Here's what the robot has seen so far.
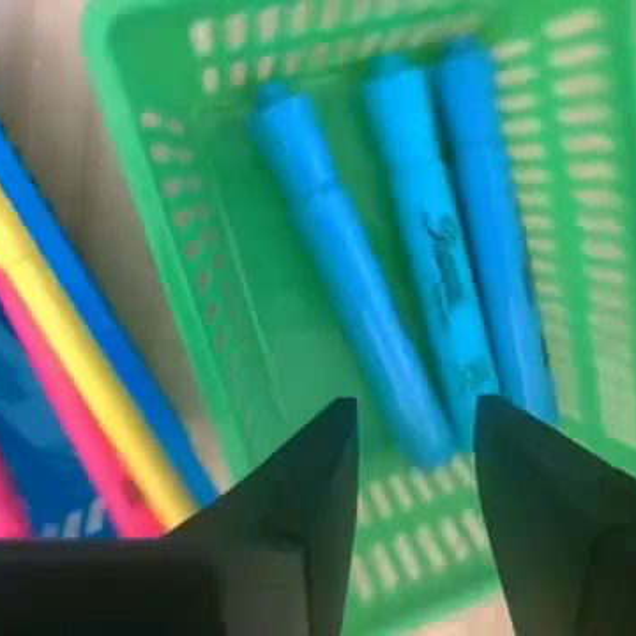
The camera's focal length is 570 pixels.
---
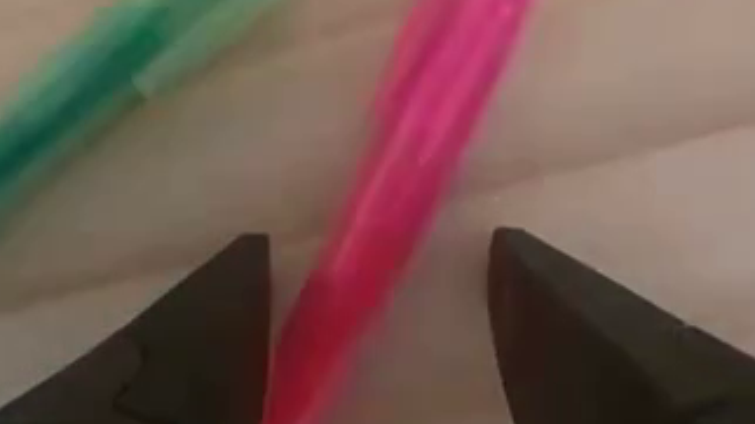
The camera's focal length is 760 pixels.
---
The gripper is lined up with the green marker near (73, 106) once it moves five centimetres to the left and two centimetres up.
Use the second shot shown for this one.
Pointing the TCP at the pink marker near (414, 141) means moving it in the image up.
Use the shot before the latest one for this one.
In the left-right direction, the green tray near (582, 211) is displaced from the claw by five centimetres to the right.
